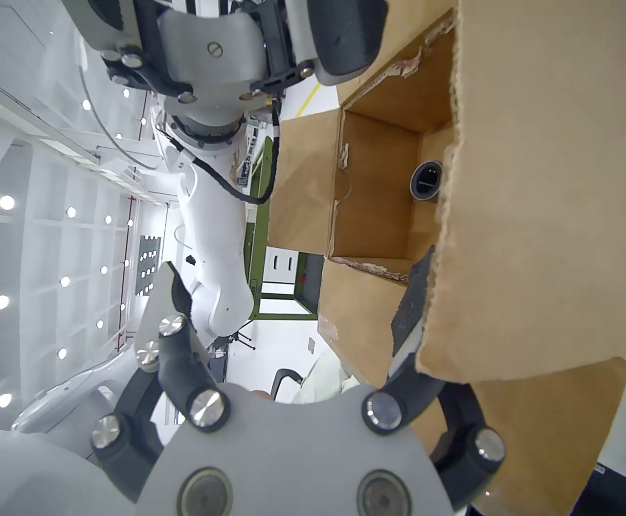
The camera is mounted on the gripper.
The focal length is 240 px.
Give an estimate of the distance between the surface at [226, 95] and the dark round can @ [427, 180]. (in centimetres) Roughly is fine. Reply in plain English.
As the crow flies, the surface at [226, 95] to the dark round can @ [427, 180] is 28 cm.
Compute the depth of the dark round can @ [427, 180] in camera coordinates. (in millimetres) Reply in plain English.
From the lens, the dark round can @ [427, 180] is about 309 mm away.
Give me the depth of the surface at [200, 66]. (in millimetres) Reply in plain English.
Along the camera's viewing axis, the surface at [200, 66] is 121 mm out.
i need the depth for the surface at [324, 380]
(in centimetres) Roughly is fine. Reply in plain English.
The camera is separated from the surface at [324, 380] by 73 cm.
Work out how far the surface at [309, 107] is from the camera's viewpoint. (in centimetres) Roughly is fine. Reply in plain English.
In this image, the depth of the surface at [309, 107] is roughly 268 cm.
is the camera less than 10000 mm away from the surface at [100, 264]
Yes
